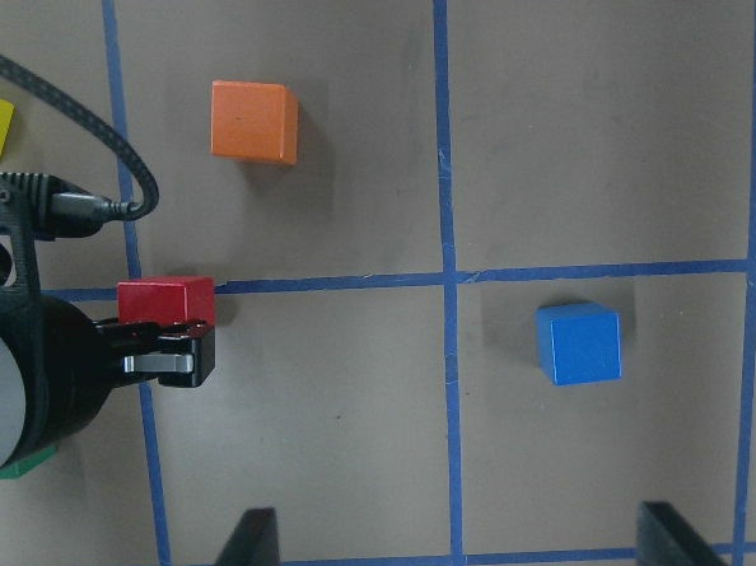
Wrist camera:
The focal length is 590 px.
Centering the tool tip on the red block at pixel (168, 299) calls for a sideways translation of 17.7 cm to the left.
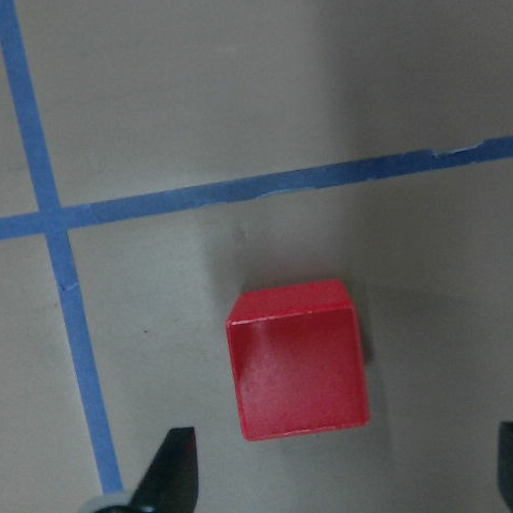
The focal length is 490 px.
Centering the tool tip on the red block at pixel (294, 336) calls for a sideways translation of 1.6 cm to the left.
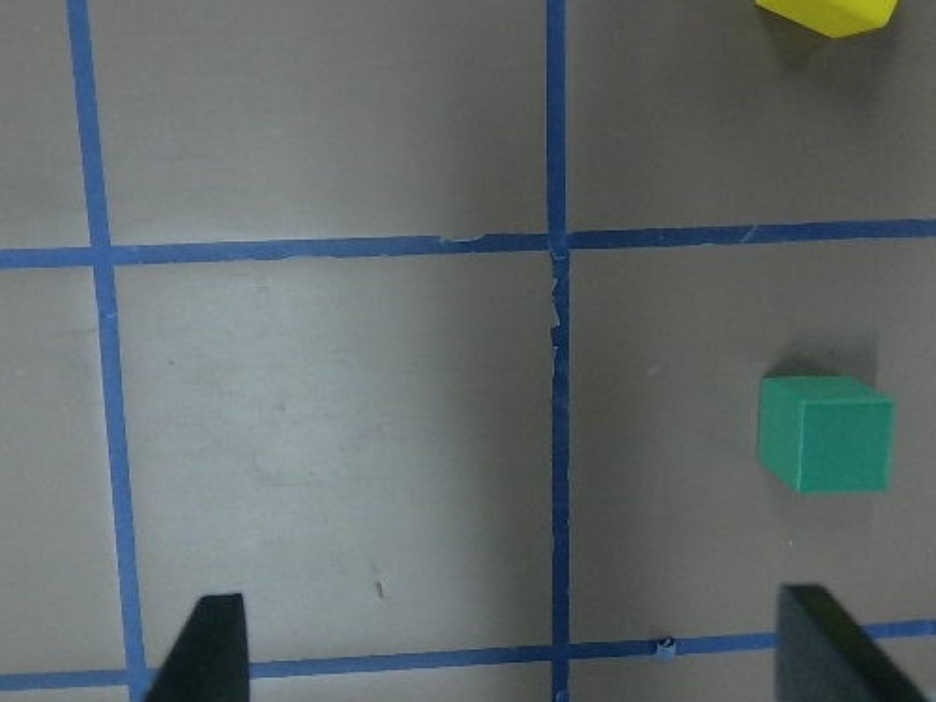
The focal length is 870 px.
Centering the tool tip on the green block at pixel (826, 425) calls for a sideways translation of 18.4 cm to the right.
